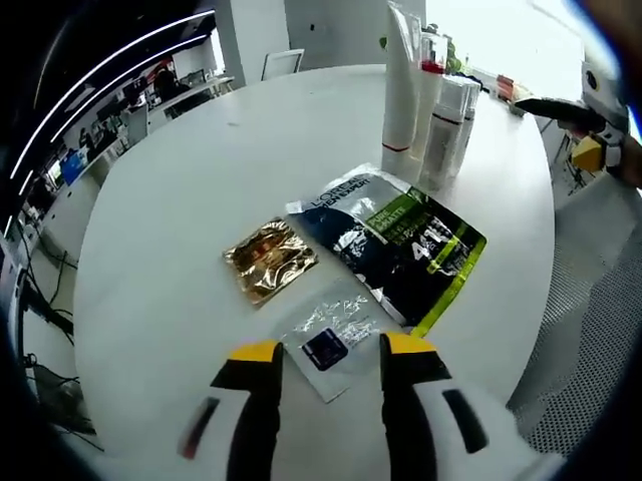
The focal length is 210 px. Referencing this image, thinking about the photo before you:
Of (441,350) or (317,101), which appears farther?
(317,101)

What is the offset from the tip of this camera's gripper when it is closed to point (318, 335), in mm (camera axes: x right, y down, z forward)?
(-2, 12, 5)

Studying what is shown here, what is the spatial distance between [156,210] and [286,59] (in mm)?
2940

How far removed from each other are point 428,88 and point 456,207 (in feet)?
0.425

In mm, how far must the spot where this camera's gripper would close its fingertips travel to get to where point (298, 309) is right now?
24

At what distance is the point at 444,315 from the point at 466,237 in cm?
7.8

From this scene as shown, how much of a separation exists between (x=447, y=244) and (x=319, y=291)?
0.114 meters

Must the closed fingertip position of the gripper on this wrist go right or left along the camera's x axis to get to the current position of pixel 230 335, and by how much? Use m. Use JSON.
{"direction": "left", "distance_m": 0.066}

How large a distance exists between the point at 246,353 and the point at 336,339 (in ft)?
0.206

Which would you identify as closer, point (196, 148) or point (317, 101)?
point (196, 148)

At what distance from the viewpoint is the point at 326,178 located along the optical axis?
0.227 metres

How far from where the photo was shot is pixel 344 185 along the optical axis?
0.213 meters

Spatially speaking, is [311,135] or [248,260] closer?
[248,260]

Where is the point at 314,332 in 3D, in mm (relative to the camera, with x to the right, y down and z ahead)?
(-7, 61, 131)

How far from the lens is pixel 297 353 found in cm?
12.2

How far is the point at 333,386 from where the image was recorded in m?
0.108

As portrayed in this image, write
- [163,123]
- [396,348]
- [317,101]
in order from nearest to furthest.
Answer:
[396,348], [317,101], [163,123]

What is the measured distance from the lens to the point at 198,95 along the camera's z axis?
79.32 inches

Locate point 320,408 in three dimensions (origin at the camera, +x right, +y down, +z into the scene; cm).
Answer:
(-0.3, 10.3, 9.9)

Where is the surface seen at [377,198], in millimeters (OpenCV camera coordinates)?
(49, -39, 195)

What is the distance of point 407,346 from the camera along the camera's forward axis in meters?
0.079

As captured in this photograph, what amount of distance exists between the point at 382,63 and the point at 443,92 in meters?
2.726

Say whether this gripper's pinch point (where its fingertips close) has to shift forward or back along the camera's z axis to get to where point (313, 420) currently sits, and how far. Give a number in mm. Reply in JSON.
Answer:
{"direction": "back", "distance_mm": 31}

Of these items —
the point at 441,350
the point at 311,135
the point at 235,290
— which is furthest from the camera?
the point at 311,135

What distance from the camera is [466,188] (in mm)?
206

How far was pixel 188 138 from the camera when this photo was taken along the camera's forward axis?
394 millimetres

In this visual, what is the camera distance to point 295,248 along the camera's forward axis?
0.172m
